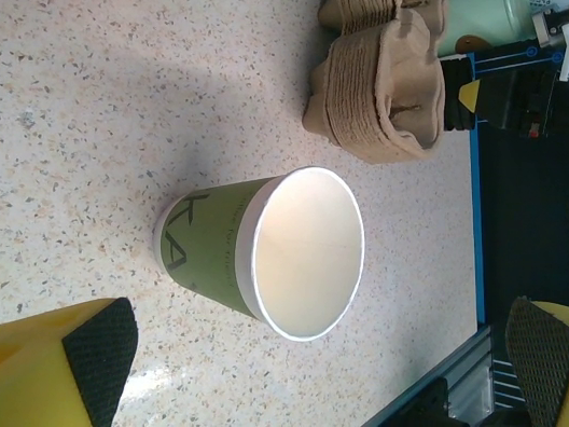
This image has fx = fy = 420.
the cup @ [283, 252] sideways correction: Left 2.5 centimeters.
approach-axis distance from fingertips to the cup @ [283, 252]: 14.9 centimeters.
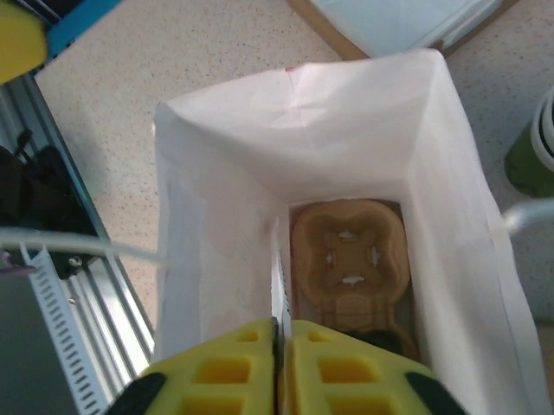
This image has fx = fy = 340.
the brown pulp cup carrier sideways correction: Right 7.2 centimeters.
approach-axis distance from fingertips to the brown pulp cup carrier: 23.4 centimeters.
